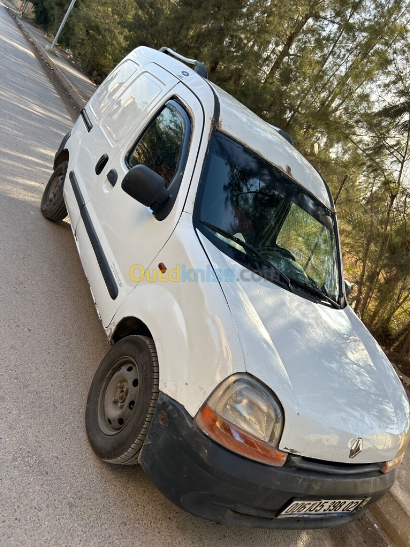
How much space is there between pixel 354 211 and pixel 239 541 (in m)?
5.24

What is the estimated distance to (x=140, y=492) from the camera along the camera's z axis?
2498 mm

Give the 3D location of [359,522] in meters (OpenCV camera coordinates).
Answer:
(1.16, 1.88, 3.35)

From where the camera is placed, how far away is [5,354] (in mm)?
2951

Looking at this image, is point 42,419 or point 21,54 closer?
point 42,419

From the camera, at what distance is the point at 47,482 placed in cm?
224

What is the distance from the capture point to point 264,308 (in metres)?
2.44

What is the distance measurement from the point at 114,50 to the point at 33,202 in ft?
47.5

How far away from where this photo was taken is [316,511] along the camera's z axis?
2230 mm

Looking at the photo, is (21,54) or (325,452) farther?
(21,54)

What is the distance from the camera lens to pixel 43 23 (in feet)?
125

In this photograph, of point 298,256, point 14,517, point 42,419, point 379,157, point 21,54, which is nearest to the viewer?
point 14,517

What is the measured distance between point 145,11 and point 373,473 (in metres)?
16.0

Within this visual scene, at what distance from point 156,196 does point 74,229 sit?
5.53ft

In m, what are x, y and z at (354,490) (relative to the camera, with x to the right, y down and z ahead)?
(0.75, 1.09, 2.23)

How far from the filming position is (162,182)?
269 centimetres

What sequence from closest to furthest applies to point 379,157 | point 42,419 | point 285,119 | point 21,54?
point 42,419 → point 379,157 → point 285,119 → point 21,54

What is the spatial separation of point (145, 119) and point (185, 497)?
2.80 metres

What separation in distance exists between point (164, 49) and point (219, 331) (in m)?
3.82

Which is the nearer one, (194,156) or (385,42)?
(194,156)

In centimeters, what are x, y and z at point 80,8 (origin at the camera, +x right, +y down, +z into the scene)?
(-617, -1316, 2205)

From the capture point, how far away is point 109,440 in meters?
2.43

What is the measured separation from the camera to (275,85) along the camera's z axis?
8586 millimetres
